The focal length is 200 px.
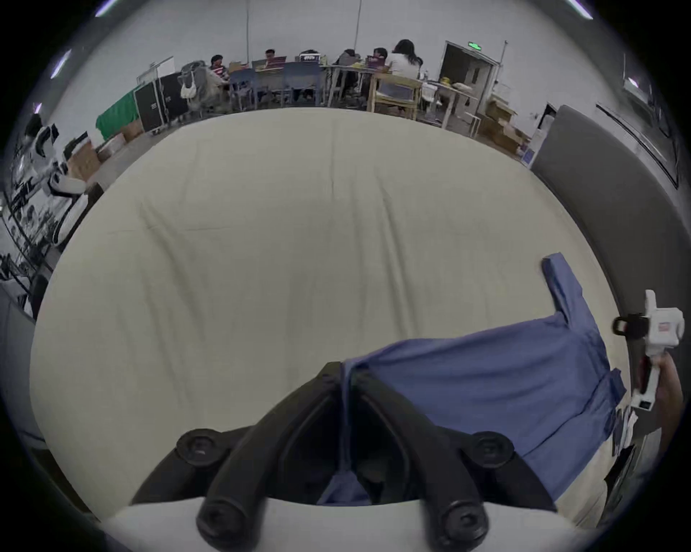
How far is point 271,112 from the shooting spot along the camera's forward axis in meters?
0.67

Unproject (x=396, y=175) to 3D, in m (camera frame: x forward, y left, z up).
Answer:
(0.376, -0.103, 0.207)

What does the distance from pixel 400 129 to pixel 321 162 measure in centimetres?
44.2

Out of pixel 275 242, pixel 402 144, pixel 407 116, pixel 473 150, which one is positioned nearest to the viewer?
pixel 275 242

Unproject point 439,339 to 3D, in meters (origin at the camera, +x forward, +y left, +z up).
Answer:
(0.204, -0.104, -0.069)

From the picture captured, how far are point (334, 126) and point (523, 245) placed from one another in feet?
2.03

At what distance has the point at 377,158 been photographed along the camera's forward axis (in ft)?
1.36

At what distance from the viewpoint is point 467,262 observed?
0.879 ft

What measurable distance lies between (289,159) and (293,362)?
39.7 centimetres

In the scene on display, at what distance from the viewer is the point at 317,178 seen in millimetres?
343

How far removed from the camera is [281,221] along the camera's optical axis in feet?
0.90

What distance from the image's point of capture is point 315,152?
40.4 cm

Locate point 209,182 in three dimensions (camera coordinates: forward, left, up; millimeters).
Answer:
(328, 277, 193)

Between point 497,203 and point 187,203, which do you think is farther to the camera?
point 497,203

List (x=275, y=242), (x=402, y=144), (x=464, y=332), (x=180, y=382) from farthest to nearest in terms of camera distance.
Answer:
(x=402, y=144)
(x=275, y=242)
(x=464, y=332)
(x=180, y=382)

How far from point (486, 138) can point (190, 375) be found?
19.332 ft

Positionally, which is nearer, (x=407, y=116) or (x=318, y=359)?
(x=318, y=359)

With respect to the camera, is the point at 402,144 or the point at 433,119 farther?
the point at 433,119

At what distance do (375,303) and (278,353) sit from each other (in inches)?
4.50

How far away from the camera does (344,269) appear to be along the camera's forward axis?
24.0 cm

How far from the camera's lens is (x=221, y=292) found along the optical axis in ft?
0.68

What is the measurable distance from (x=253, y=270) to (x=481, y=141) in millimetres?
4934

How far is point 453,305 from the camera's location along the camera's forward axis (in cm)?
22.7
